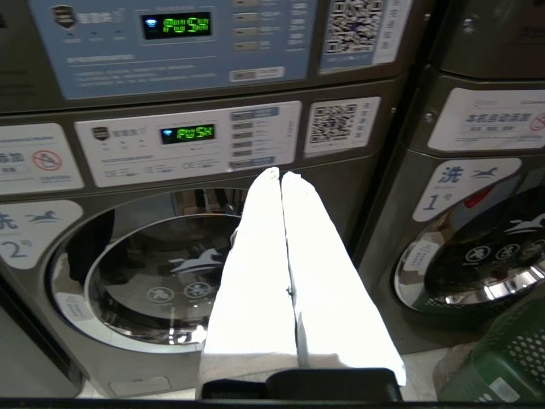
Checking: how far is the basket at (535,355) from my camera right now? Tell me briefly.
Approximately 122.7 centimetres.

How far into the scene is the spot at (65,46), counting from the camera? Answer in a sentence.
I'd say 36.6 centimetres.

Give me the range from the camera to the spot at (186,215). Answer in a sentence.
The camera is 60.7 centimetres from the spot at (186,215).

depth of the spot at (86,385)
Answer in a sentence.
I'd say 113.8 centimetres.

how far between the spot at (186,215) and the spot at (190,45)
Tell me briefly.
Just about 28.6 centimetres.

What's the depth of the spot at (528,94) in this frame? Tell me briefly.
Depth: 56.5 centimetres.

